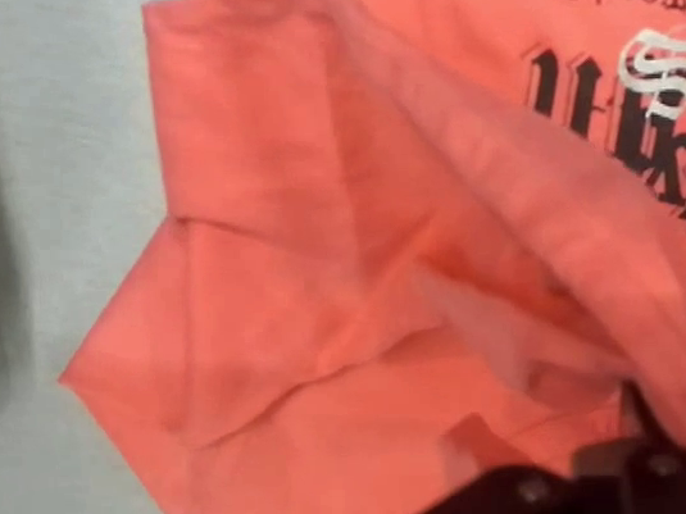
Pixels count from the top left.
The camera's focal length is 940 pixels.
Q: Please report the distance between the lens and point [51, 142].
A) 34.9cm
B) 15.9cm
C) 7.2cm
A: A) 34.9cm
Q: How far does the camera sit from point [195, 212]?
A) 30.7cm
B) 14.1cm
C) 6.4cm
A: A) 30.7cm
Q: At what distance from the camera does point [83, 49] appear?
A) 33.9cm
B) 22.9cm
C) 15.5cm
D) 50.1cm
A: A) 33.9cm
